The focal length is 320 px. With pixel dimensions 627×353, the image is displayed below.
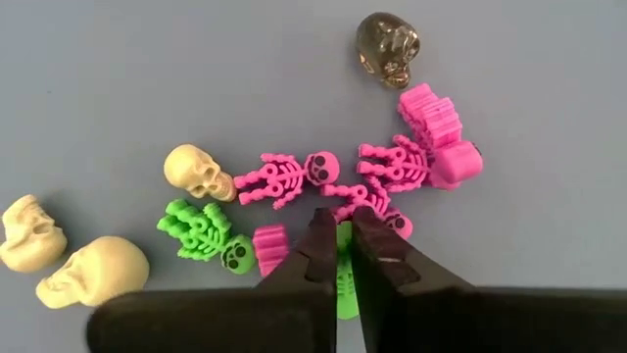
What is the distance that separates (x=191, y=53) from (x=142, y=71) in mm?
17

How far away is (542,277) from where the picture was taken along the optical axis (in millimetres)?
118

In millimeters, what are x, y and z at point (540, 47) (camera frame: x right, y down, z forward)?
(80, -45, 110)

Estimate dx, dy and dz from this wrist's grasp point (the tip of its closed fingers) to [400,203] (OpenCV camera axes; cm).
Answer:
(2.1, -0.9, 0.4)

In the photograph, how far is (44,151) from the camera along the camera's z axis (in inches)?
4.19

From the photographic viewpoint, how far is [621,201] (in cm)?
11.6

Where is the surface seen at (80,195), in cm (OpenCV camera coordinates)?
(-7.9, 0.7, 10.8)

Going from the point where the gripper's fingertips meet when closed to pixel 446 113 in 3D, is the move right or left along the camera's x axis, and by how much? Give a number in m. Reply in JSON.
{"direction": "right", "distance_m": 0.030}

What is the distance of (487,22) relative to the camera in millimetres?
108

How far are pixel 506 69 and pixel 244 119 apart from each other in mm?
93

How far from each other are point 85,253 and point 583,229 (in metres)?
0.173

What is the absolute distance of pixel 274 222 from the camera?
111mm

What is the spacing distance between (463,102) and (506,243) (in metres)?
0.054

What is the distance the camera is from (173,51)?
10.5 cm

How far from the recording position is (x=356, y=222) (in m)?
0.094

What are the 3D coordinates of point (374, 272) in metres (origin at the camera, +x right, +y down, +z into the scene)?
(0.014, 0.022, 0.071)

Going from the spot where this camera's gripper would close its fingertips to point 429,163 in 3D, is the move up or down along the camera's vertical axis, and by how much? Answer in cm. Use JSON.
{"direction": "up", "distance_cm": 2.3}

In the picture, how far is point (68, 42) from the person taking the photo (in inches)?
4.07

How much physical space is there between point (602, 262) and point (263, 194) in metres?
0.129

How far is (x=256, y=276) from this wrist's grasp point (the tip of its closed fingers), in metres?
0.035

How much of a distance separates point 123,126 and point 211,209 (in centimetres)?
4.1

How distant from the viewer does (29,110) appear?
105 mm
